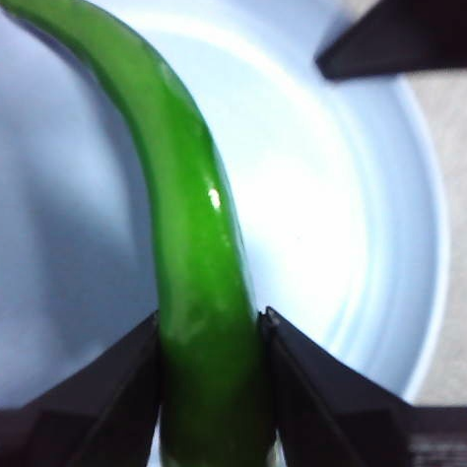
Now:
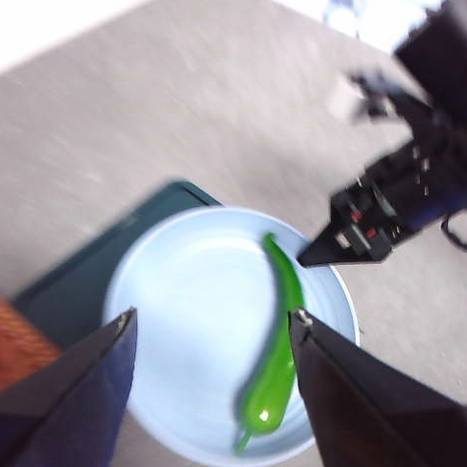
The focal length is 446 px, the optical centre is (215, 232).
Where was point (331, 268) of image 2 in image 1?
[401, 79]
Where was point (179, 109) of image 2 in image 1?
out of view
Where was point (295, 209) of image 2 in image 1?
out of view
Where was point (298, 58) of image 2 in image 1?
out of view
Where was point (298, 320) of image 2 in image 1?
on the gripper
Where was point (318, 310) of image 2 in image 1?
[354, 172]
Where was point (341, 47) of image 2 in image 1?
out of view
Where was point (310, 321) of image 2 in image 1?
on the gripper
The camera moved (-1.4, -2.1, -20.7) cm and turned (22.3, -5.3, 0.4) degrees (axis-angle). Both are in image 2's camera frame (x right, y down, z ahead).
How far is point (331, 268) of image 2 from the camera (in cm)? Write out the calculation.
Same point in image 1: (401, 79)
Lens distortion: small
Without the rotation = (401, 79) rotated by (-22.3, 5.3, -0.4) degrees = (439, 254)
Disparity in x = 439 - 331 = 108 px
Pixels from centre = 439 - 215 = 224 px
Depth = (focal length × move right - pixels from centre × move ahead) / disparity = (446 × (-1.4) - 224 × (-20.7)) / 108 = (-624.4 - (-4636.8)) / 108 = 4012.4 / 108 = 37.2 cm
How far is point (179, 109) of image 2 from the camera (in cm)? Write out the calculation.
Same point in image 1: out of view, so can't triangulate
Depth ≈ 67.6 cm
